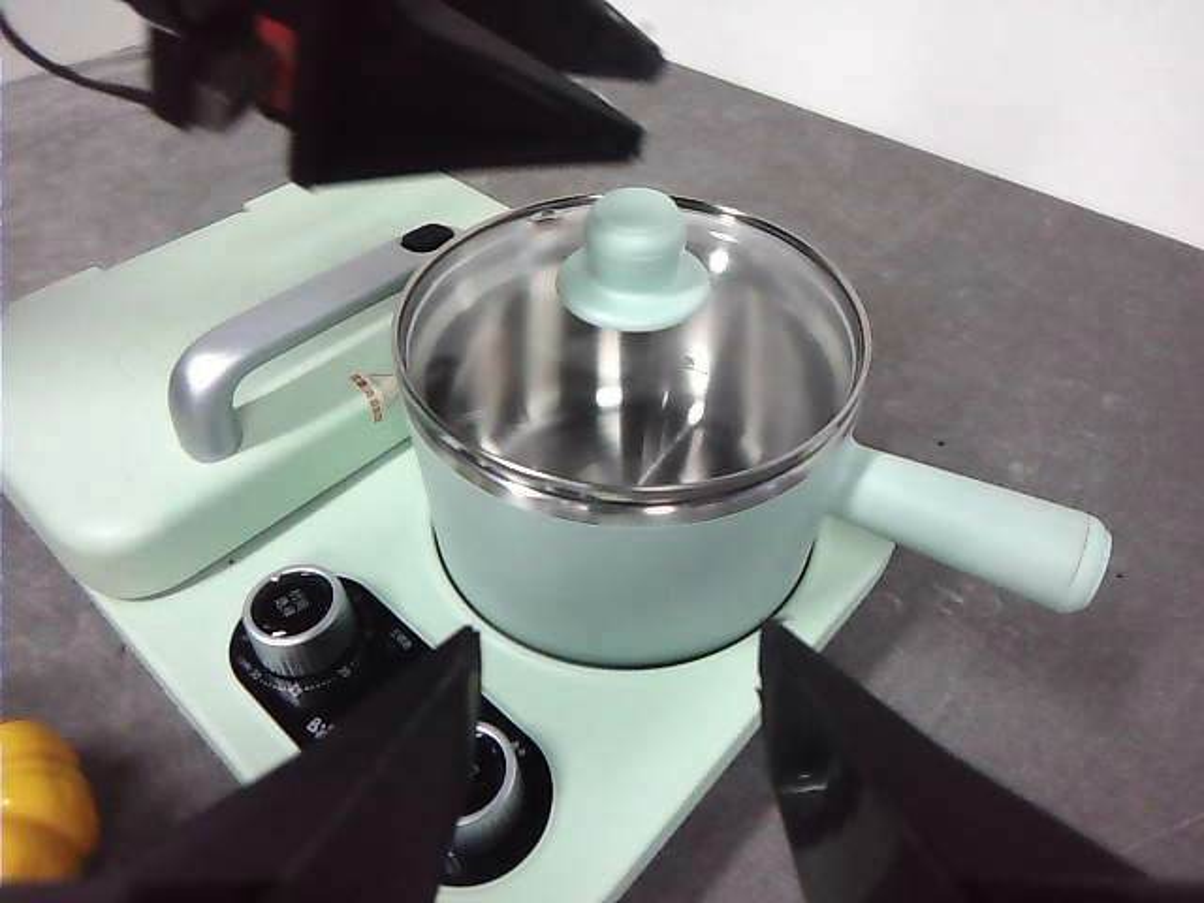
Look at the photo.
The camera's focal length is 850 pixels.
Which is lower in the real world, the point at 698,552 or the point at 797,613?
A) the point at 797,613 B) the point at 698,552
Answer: A) the point at 797,613
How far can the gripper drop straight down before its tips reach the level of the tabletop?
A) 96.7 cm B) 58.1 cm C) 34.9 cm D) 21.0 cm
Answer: D) 21.0 cm
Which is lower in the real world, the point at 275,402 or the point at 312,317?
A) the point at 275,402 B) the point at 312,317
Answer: A) the point at 275,402
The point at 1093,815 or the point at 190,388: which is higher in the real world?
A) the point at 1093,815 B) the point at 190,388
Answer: B) the point at 190,388
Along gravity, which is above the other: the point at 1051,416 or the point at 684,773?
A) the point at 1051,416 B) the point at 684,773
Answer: B) the point at 684,773
